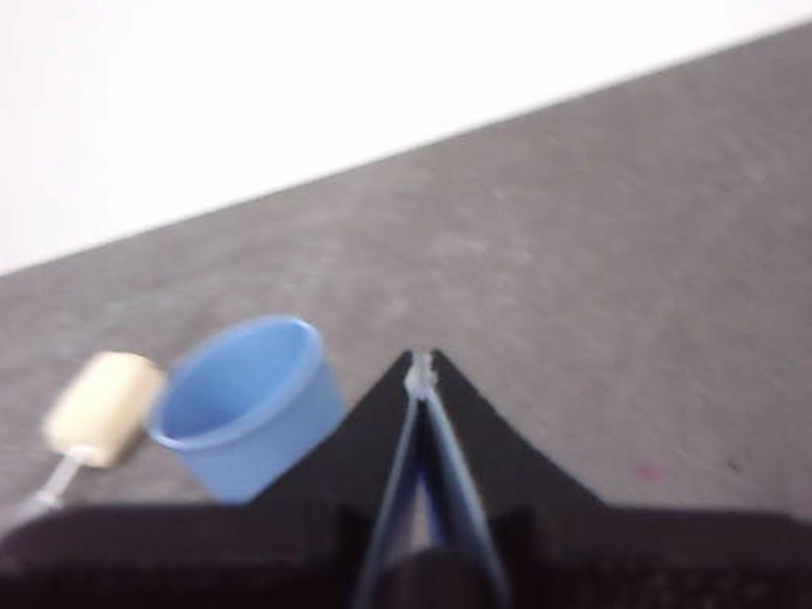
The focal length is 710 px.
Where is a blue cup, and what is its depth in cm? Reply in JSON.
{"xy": [250, 399], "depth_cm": 37.2}
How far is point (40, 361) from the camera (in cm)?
67.8
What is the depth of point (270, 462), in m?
0.30
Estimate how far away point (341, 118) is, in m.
0.81
